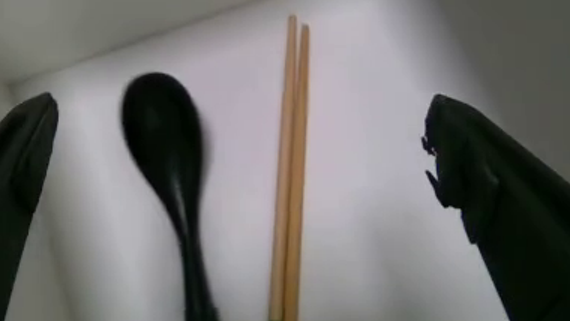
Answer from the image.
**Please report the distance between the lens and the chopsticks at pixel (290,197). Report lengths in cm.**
23.9 centimetres

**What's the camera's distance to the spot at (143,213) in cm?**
23.1 centimetres

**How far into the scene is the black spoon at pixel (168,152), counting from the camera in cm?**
22.0 centimetres

